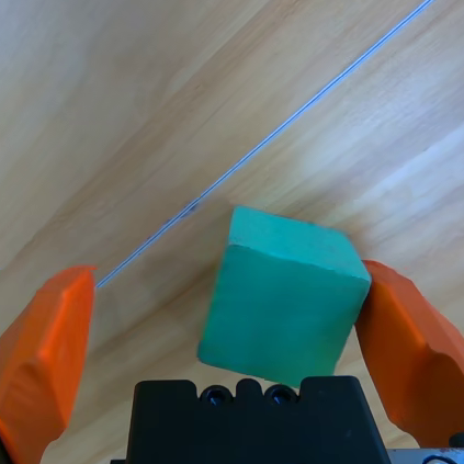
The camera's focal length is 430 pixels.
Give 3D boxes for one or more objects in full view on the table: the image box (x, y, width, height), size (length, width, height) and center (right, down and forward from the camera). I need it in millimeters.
- green cube: [199, 207, 172, 179], [39, 38, 45], [14, 17, 139] mm

